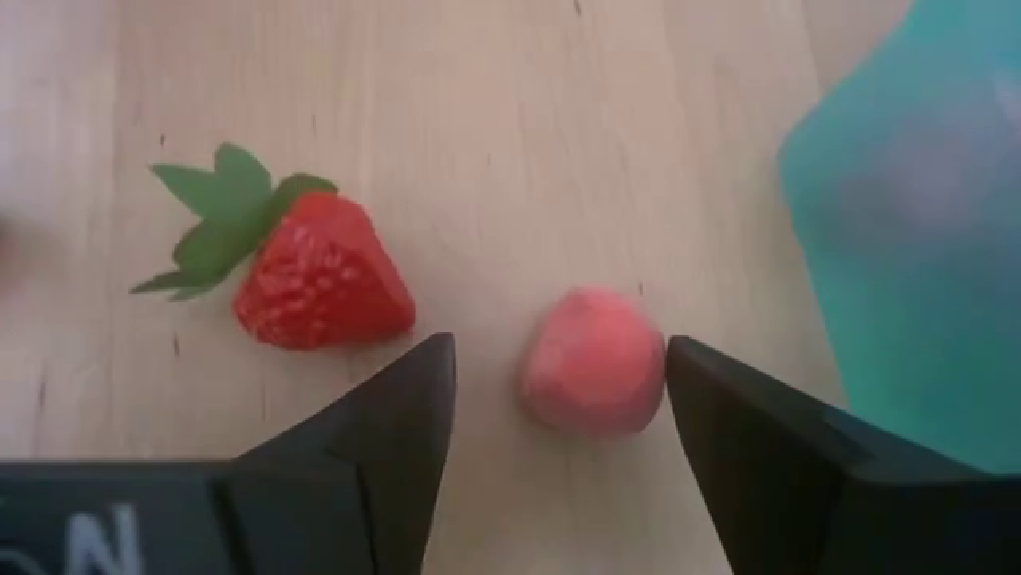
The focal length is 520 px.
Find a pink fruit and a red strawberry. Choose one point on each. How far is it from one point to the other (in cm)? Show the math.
Pink fruit: pixel (594, 368), depth ≈ 10.6 cm
Red strawberry: pixel (324, 296), depth ≈ 9.2 cm
Offset across the image ≈ 5.2 cm
Depth offset = 10.6 − 9.2 = 1.4 cm
Distance = √(offset across the image² + depth offset²) = √(5.2² + 1.4²) = 5.4 cm
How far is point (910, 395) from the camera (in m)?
0.119
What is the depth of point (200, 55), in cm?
12.3
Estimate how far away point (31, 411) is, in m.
0.101
